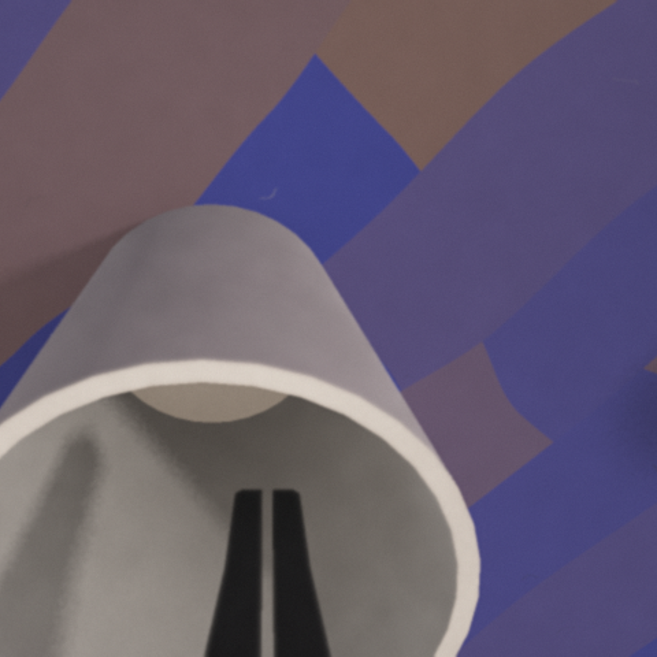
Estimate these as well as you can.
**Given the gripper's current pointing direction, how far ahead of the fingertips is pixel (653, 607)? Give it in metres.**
0.079 m.

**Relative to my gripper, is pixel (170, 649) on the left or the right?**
Left.

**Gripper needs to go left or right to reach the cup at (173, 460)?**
Left.

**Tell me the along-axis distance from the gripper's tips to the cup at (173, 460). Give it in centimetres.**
5.7 cm.

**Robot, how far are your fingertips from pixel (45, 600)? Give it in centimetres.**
4.7 cm.

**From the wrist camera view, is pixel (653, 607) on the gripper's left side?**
No.

